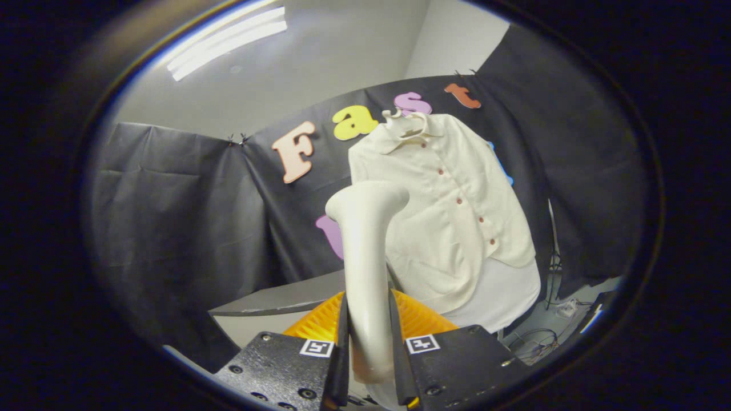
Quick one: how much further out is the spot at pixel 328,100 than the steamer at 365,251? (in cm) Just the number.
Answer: 79.1
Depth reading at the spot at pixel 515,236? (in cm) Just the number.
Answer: 39.7
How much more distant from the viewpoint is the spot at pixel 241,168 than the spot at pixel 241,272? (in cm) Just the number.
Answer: 24.0
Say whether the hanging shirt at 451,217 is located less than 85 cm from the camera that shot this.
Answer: yes
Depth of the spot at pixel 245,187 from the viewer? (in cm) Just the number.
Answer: 78.6
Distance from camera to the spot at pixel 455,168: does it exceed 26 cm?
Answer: yes
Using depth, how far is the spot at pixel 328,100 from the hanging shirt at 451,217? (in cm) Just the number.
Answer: 105.7
